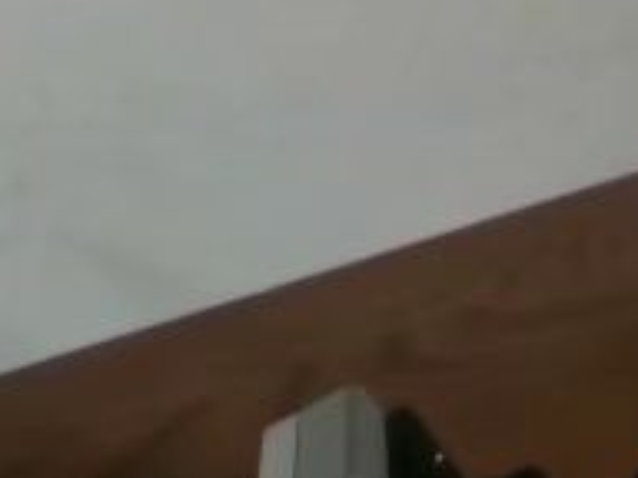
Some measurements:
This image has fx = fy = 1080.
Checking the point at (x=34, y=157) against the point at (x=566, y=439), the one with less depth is the point at (x=34, y=157).
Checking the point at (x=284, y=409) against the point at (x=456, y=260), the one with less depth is the point at (x=284, y=409).
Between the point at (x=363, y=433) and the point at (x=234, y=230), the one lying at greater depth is the point at (x=234, y=230).
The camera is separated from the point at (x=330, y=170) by 28 in.
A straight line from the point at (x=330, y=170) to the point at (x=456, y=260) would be 6 in long.
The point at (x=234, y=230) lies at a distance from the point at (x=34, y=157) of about 7 in.
